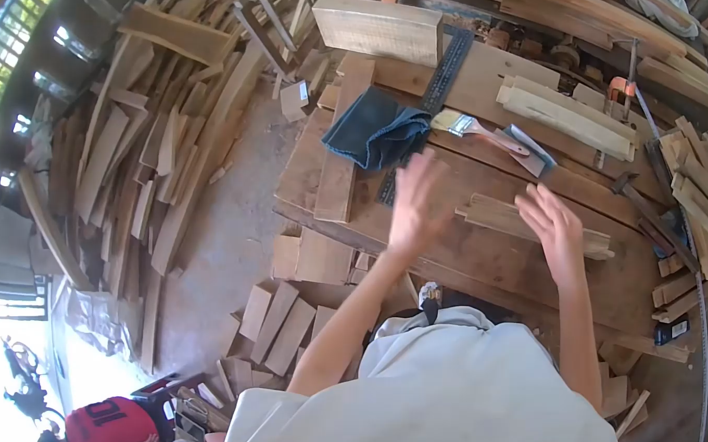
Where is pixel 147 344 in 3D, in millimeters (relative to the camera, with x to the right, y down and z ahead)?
(-1425, 805, 1690)

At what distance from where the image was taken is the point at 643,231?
1.466 feet

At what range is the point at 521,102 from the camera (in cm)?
51.0

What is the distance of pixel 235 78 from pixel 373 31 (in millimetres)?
1509

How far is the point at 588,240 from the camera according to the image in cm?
44.5

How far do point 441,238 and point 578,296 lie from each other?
262 millimetres

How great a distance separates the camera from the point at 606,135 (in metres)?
0.450

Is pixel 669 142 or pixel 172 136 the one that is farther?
pixel 172 136

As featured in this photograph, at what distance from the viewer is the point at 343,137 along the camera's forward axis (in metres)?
0.574

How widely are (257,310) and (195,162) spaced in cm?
90.6

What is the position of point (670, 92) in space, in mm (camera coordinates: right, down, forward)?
(874, -374, 512)

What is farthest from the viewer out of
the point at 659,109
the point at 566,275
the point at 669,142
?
the point at 659,109

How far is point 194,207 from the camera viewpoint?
169.6cm

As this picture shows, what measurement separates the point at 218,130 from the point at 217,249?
68.0cm

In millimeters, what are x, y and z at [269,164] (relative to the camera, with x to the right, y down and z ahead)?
(-472, -300, 1698)

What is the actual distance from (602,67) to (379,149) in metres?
0.777

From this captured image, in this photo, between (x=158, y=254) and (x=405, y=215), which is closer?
(x=405, y=215)

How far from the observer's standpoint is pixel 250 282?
155.4 cm

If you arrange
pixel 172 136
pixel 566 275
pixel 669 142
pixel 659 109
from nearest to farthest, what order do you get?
pixel 566 275 < pixel 669 142 < pixel 659 109 < pixel 172 136

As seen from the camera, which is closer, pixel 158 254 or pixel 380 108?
pixel 380 108

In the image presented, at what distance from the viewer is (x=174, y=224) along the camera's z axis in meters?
1.684

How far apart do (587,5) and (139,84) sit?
2394 millimetres

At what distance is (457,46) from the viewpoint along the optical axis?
599 millimetres
